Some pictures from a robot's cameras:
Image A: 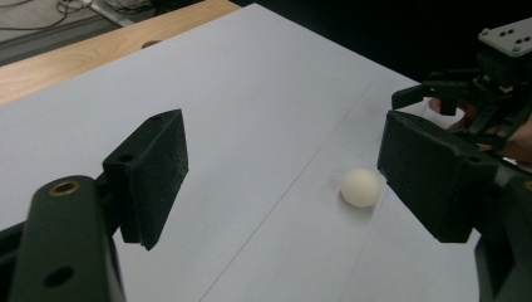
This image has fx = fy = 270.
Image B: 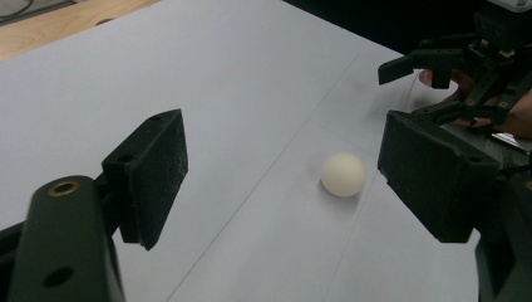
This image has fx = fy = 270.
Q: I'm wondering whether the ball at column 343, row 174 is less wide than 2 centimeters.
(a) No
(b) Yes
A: a
